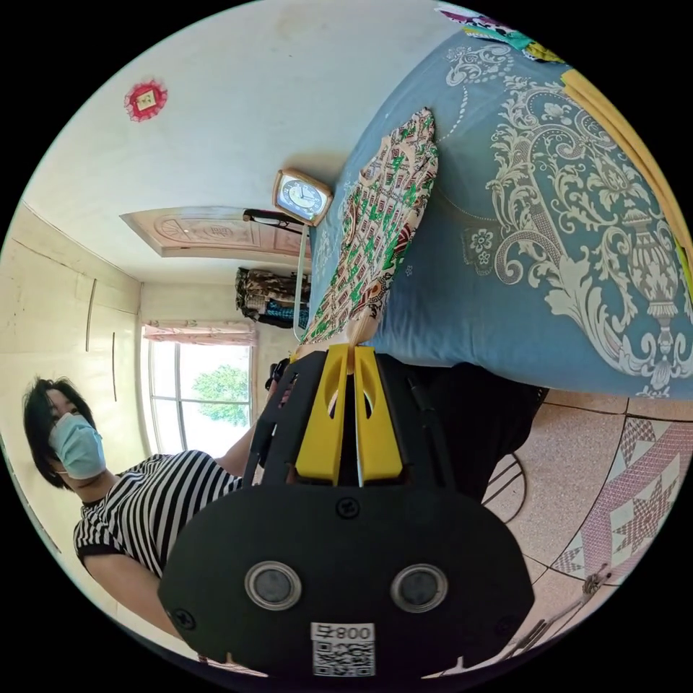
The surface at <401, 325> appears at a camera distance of 0.44 m.
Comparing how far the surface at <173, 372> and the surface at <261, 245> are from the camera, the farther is the surface at <173, 372>.
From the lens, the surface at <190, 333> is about 3.03 m away.
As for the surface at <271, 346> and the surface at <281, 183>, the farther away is the surface at <271, 346>.
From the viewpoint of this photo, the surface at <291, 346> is 3.55 m away.
